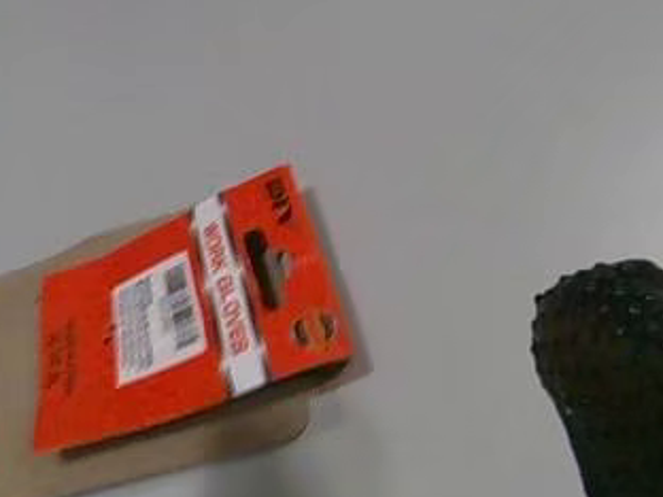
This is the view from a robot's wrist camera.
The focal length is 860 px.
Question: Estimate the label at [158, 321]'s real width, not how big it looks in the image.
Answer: roughly 2.0cm

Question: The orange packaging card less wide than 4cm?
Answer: no

